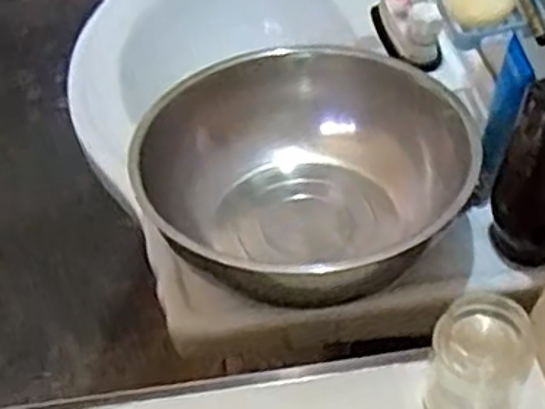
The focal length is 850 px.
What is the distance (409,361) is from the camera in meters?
0.715

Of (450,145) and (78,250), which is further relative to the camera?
(78,250)

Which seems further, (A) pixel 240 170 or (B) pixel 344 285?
(A) pixel 240 170

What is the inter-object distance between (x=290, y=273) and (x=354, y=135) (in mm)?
241

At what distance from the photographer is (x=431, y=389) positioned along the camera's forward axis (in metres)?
0.685

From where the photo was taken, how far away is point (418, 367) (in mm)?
702

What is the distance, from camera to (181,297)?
31.68 inches

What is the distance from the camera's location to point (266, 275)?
689 mm

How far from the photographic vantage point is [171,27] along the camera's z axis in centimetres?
114.6

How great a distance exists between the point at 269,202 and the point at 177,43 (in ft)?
1.168

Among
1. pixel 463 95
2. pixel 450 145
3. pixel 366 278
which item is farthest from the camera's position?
pixel 463 95

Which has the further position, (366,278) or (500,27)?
(500,27)

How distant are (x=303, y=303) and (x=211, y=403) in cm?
11.9

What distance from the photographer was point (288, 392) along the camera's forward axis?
0.700 meters

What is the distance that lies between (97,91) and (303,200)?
411mm

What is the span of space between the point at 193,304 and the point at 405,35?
43.6 cm

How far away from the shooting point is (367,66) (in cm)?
86.4

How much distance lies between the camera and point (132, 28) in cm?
115.3

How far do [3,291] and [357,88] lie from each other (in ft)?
4.324

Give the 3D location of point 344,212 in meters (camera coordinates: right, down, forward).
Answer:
(0.074, 0.008, 0.888)

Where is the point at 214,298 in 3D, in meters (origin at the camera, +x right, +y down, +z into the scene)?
(-0.054, 0.087, 0.786)

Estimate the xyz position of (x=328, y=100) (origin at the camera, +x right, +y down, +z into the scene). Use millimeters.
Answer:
(57, -108, 885)

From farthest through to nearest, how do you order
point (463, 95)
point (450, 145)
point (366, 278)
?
point (463, 95), point (450, 145), point (366, 278)
